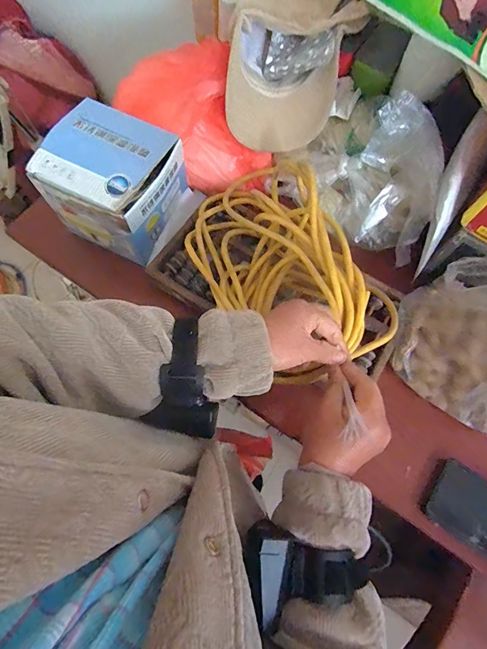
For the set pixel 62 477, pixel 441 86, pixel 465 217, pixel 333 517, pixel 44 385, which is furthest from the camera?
pixel 441 86

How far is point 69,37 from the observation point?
954 mm

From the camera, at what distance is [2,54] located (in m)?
0.899

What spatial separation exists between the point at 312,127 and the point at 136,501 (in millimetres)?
512

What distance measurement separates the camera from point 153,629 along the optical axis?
15.9 centimetres

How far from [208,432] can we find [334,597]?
6.31 inches

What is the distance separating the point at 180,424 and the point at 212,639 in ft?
0.585

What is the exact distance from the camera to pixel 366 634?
0.260 meters

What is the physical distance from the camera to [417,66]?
19.14 inches

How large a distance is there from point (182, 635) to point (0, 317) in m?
0.216

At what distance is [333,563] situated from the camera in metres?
0.275

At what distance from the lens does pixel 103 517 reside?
174 millimetres

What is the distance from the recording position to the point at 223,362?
29.2 centimetres

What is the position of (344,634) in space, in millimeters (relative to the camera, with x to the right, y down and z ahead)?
(73, 225, 259)

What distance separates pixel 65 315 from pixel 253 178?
14.69 inches

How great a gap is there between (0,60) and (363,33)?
0.923 meters

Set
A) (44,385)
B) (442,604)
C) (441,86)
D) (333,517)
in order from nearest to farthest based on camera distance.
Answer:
(44,385) → (333,517) → (441,86) → (442,604)

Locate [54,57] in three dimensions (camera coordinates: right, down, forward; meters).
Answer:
(-0.502, -0.710, 0.948)

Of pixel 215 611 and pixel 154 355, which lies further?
pixel 154 355

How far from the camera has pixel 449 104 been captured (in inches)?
19.87

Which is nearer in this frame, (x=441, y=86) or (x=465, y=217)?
(x=465, y=217)

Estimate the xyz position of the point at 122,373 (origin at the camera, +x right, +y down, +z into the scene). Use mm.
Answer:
(-92, 38, 272)

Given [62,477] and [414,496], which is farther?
[414,496]
